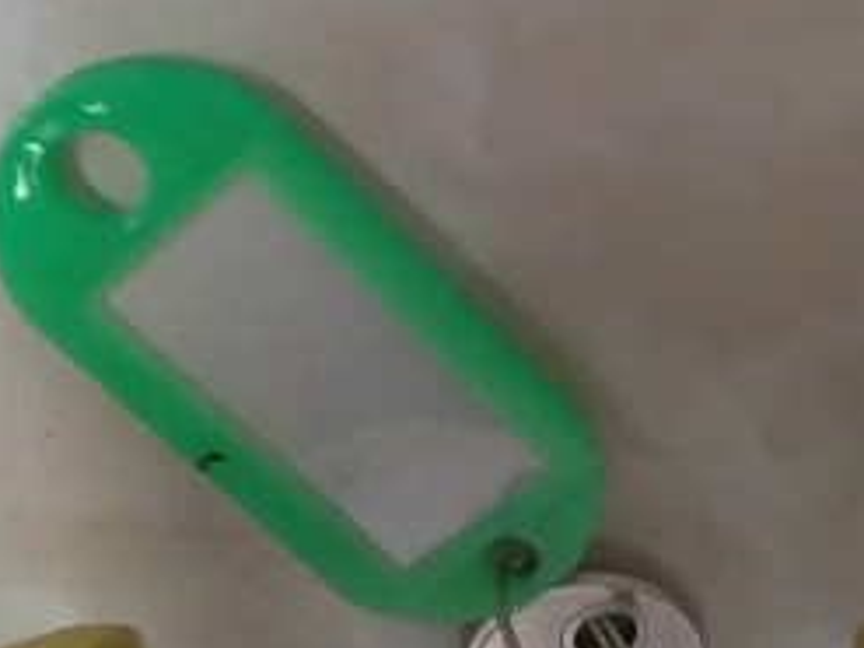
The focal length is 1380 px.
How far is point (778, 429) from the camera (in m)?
0.098
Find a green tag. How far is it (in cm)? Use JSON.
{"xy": [232, 281], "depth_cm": 9.2}
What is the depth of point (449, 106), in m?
0.087
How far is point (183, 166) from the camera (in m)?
0.088
